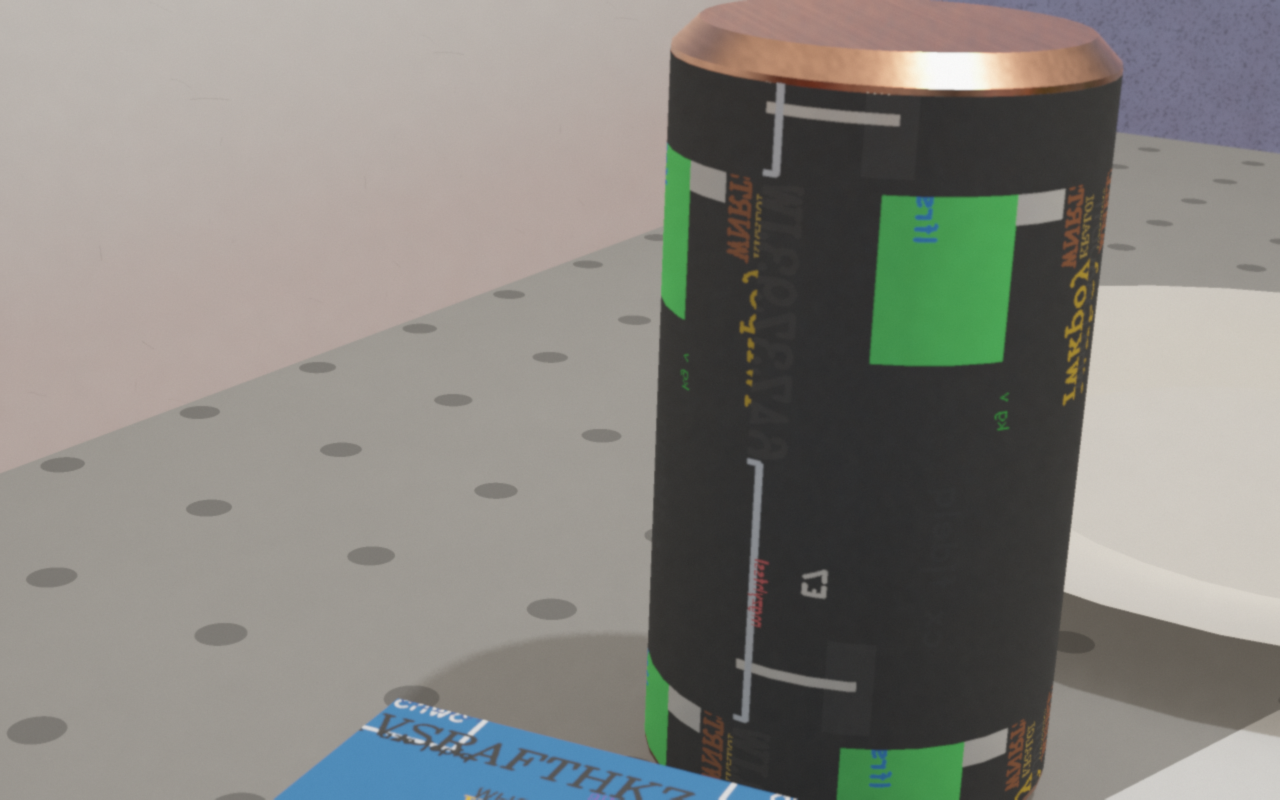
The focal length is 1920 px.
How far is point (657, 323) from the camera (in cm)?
55.8
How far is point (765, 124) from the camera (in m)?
0.261
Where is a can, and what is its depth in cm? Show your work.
Pixel: (872, 391)
Opposite edges: (657, 392), (1084, 408)
Span in the image = √((1084 - 657)² + (408 - 392)²) = 427 px
True span ≈ 6.4 cm
Distance = focal length · true span / span in the image = 1920 · 6.4 / 427 = 28.8 cm
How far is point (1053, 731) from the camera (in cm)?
33.3
